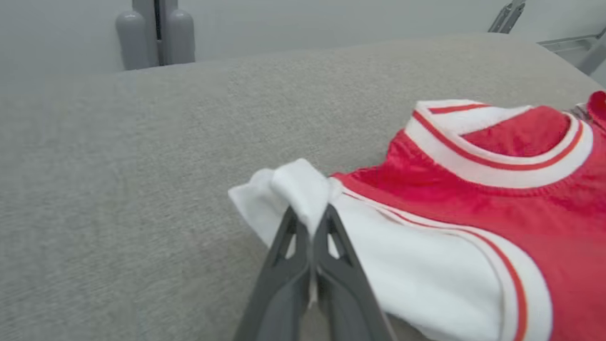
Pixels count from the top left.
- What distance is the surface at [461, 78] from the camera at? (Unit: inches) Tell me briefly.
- The distance between the lens and the surface at [461, 78] is 14.7 inches.
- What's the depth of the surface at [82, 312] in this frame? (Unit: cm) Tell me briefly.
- The distance from the camera to the surface at [82, 312] is 14.0 centimeters.
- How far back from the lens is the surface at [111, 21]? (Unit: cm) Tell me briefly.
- The depth of the surface at [111, 21] is 50.4 centimeters.
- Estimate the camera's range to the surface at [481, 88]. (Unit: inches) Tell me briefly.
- From where the picture was taken, the surface at [481, 88] is about 14.4 inches away.
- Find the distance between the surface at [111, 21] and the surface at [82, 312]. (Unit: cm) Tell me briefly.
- The distance of the surface at [111, 21] from the surface at [82, 312] is about 48.4 centimeters.
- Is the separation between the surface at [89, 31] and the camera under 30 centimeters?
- No.
